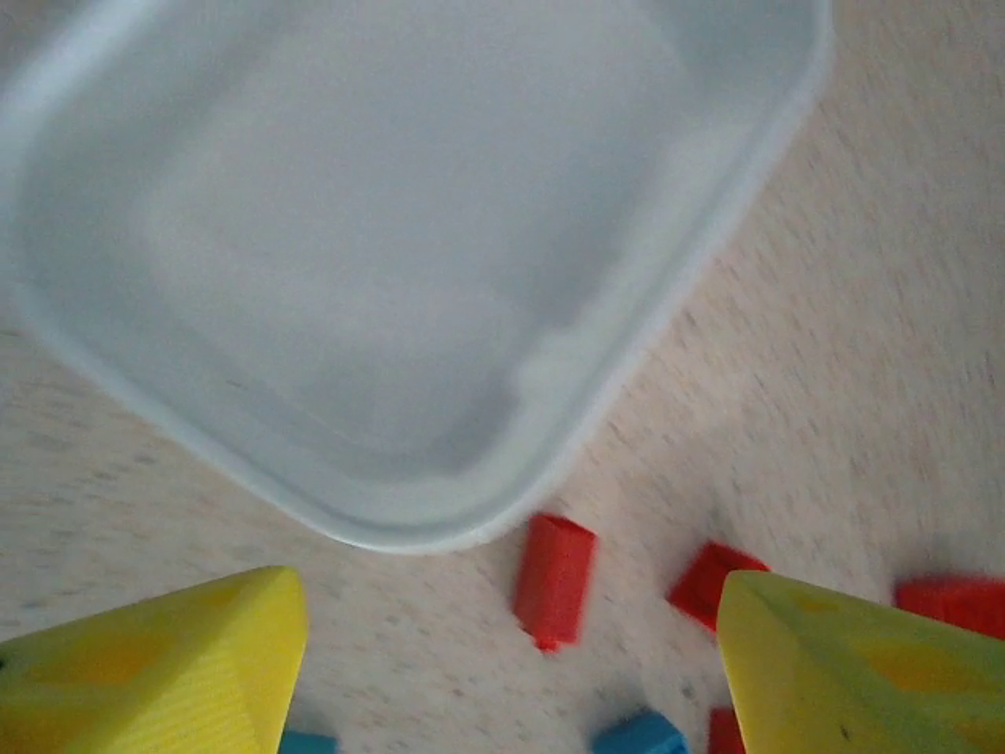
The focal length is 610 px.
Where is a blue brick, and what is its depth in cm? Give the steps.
Location: (657, 731)
Edge pixels: (602, 732), (680, 732)
Size in pixels = 680 − 602 = 78 px
Real size ≈ 3.1 cm
Depth = focal length × real size ÷ size in pixels = 610 × 3.1 ÷ 78 = 24.2 cm
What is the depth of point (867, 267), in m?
0.280
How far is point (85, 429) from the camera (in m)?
0.196
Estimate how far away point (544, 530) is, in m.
0.218
